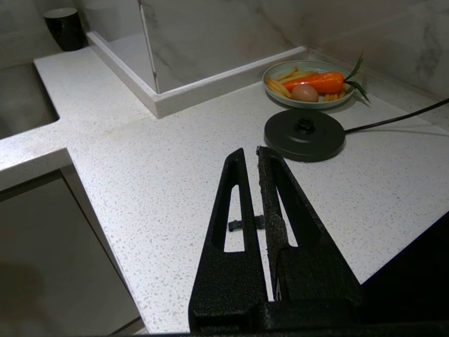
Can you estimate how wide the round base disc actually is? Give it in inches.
5.5
